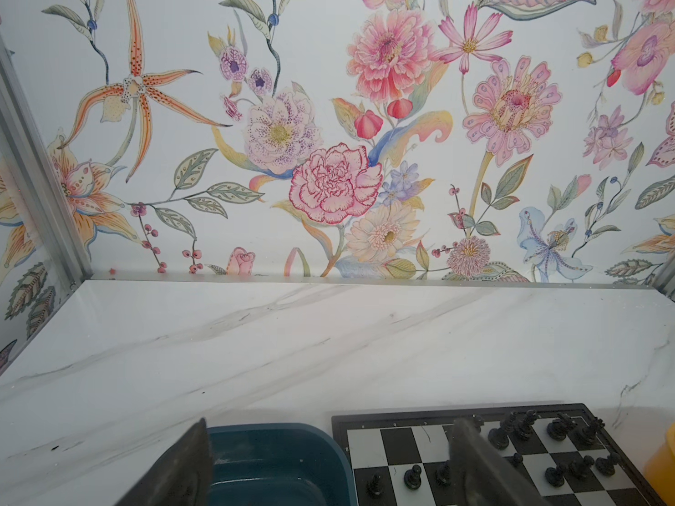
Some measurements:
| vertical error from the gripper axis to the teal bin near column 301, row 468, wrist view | down 210 mm |
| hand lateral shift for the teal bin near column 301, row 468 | left 27 mm |
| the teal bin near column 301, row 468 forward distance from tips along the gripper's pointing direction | 122 mm |
